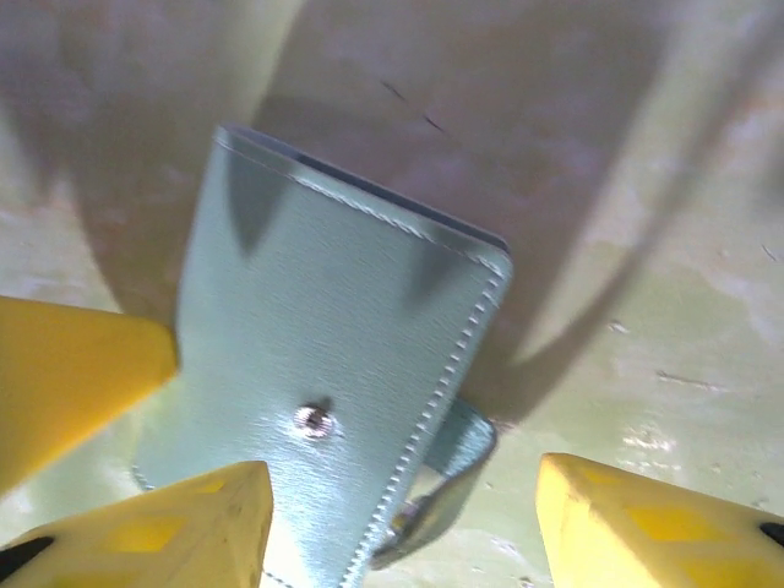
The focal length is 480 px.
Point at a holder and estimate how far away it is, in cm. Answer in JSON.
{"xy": [331, 343], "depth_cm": 10.5}
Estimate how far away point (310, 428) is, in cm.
11.1
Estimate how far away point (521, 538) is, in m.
0.13
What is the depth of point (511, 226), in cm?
11.2
